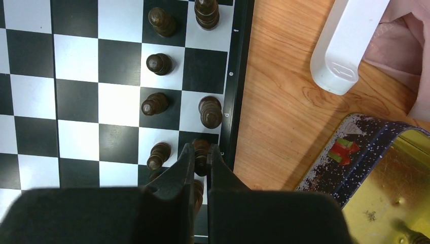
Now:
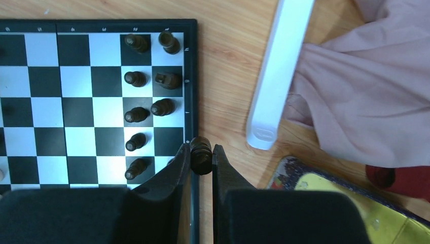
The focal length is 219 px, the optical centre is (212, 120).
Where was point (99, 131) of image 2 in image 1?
[106, 46]
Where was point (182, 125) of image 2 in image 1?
[226, 51]
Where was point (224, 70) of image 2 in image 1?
out of view
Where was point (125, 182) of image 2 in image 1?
[138, 124]
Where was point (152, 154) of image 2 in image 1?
[180, 88]
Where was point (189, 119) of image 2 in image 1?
[238, 42]
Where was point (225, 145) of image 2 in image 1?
[275, 89]
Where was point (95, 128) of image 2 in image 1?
[101, 41]
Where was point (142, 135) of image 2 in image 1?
[168, 57]
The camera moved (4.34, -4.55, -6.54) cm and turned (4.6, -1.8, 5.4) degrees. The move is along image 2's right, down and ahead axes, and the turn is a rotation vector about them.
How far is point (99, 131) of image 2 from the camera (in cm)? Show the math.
Same point in image 1: (106, 46)
Lens distortion: small
Corrected for the turn = (106, 46) rotated by (-4.6, 1.8, -5.4) degrees = (111, 76)
Disparity in y = 76 - 131 = -55 px
Pixels from centre = 76 - 120 = -44 px
Depth = (focal length × move down - pixels from centre × move ahead) / disparity = (219 × (-4.55) - (-44) × (-6.54)) / (-55) = (-996.45 - 287.76) / (-55) = -1284.21 / (-55) = 23.3 cm
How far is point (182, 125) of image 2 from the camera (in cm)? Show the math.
Same point in image 1: (226, 51)
Lens distortion: small
Corrected for the turn = (226, 51) rotated by (-4.6, 1.8, -5.4) degrees = (227, 68)
Disparity in y = 68 - 125 = -57 px
Pixels from centre = 68 - 120 = -52 px
Depth = (focal length × move down - pixels from centre × move ahead) / disparity = (219 × (-4.55) - (-52) × (-6.54)) / (-57) = (-996.45 - 340.08) / (-57) = -1336.53 / (-57) = 23.4 cm
